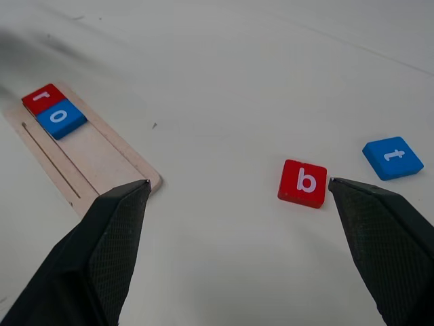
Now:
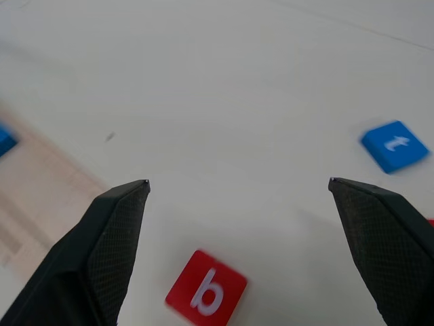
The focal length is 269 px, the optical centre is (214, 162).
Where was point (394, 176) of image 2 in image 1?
[390, 183]
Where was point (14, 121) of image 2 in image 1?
[85, 106]
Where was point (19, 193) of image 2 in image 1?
[83, 158]
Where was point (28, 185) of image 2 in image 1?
[89, 153]
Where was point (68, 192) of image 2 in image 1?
[118, 162]
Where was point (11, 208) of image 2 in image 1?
[76, 168]
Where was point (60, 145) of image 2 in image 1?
[116, 127]
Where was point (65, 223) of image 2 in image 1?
[113, 185]
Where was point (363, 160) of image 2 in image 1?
[364, 167]
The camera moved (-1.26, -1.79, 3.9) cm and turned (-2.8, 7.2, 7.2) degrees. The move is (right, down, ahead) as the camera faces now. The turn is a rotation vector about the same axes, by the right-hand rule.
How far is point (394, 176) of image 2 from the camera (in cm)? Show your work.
Same point in image 1: (390, 183)
Lens distortion: small
With the camera's turn undone = (390, 183) rotated by (2.8, -7.2, -7.2) degrees = (345, 150)
Disparity in x = 345 − 394 = -49 px
Pixels from centre = 345 − 214 = 131 px
Depth = (focal length × move right − pixels from centre × move ahead) / disparity = (269 × (-1.26) − 131 × 3.9) / (-49) = (-338.94 − 510.9) / (-49) = -849.84 / (-49) = 17.3 cm
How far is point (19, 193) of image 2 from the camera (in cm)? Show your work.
Same point in image 1: (83, 158)
Lens distortion: small
With the camera's turn undone = (83, 158) rotated by (2.8, -7.2, -7.2) degrees = (38, 164)
Disparity in y = 164 − 193 = -29 px
Pixels from centre = 164 − 162 = 2 px
Depth = (focal length × move down − pixels from centre × move ahead) / disparity = (269 × (-1.79) − 2 × 3.9) / (-29) = (-481.51 − 7.8) / (-29) = -489.31 / (-29) = 16.9 cm
